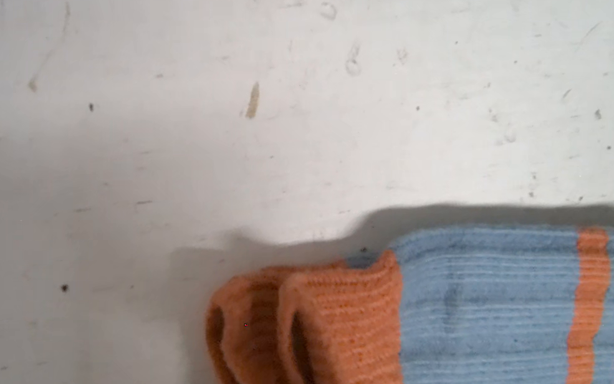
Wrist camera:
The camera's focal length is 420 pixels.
Prompt: Does the spot at x=330, y=84 or the doubled orange cuff at x=301, y=379 sit farther from the camera?
Response: spot at x=330, y=84

Prompt: Is the spot at x=58, y=382 or the spot at x=395, y=188 the nearer one?
Response: spot at x=58, y=382

Prompt: From the spot at x=58, y=382, how far is the doubled orange cuff at x=301, y=379? Measure in millimetres.
Response: 58

